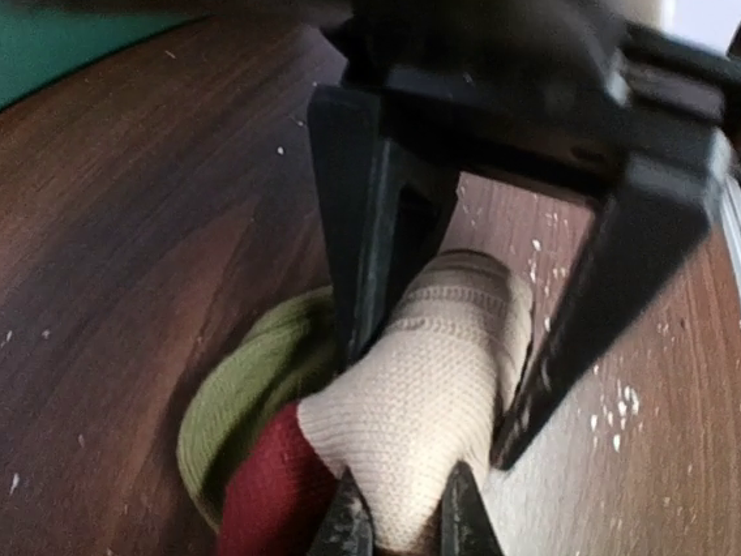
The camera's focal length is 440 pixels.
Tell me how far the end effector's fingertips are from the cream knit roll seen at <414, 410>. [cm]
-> 2.5 centimeters.
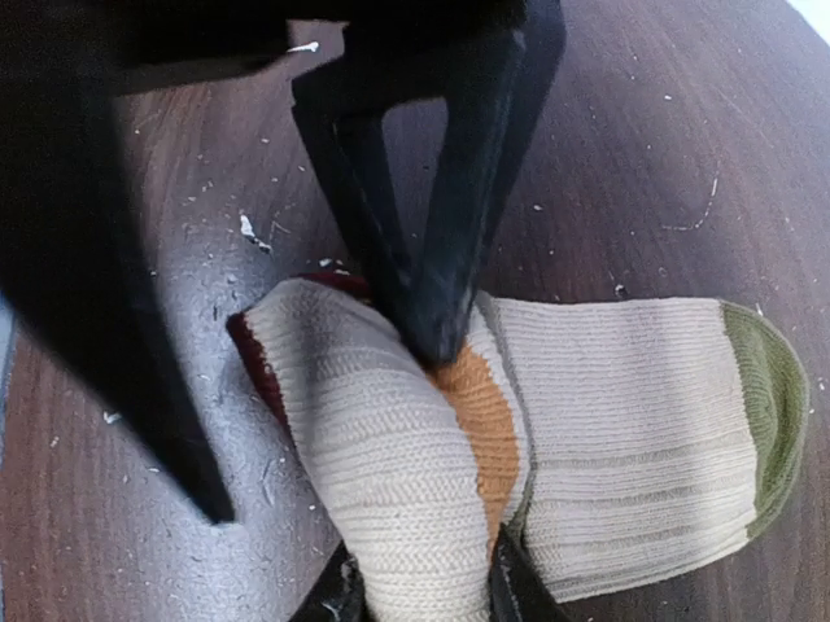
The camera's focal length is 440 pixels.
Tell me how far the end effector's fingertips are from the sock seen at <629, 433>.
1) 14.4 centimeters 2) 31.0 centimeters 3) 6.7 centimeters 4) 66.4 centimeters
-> 3
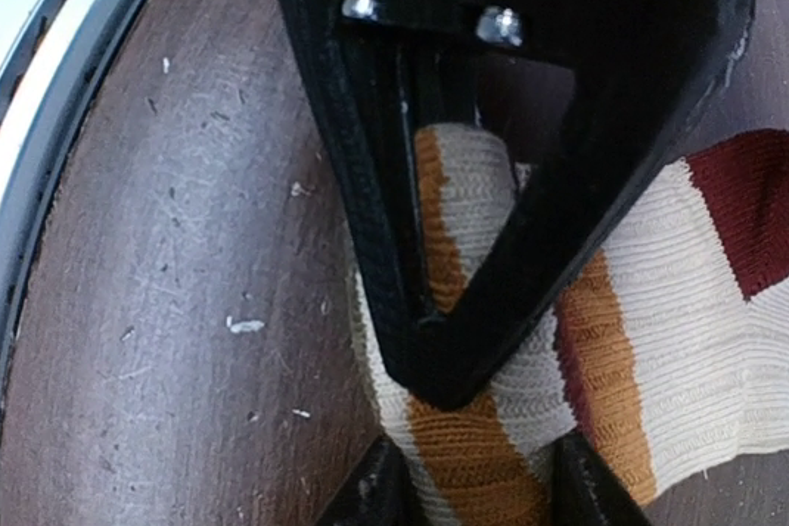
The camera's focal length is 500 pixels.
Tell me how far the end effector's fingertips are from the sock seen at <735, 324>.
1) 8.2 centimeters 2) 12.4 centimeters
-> 1
